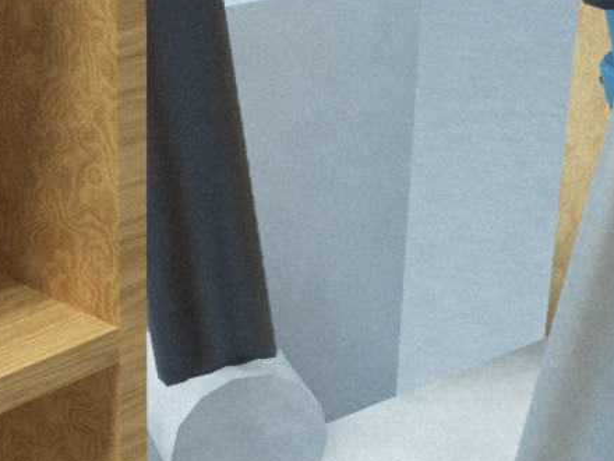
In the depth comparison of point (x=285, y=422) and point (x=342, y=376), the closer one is point (x=285, y=422).
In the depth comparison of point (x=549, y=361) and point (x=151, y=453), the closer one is point (x=549, y=361).
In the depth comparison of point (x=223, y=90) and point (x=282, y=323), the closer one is point (x=223, y=90).
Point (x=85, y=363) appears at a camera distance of 64.1 centimeters.
